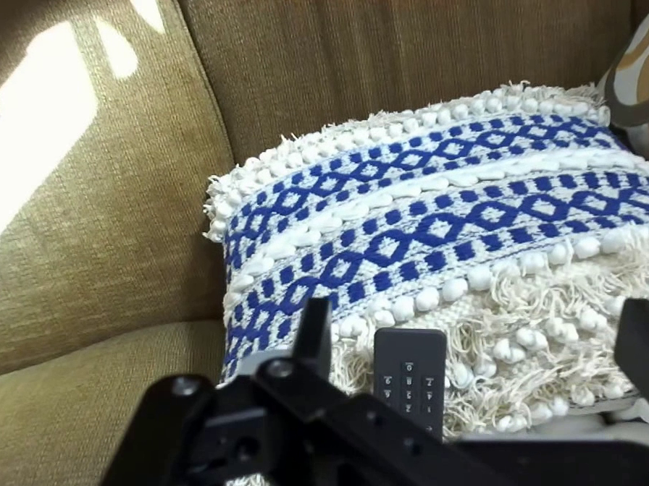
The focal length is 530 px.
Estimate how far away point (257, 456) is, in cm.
11.6
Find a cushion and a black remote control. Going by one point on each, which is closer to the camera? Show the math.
Cushion: pixel (11, 443), depth: about 58.9 cm
Black remote control: pixel (411, 349), depth: about 33.3 cm
Compare the depths: 33.3 < 58.9
Closer to the camera: black remote control
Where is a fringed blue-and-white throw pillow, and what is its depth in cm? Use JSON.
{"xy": [469, 214], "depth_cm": 42.5}
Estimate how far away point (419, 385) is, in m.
0.337
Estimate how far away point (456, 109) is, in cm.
58.4
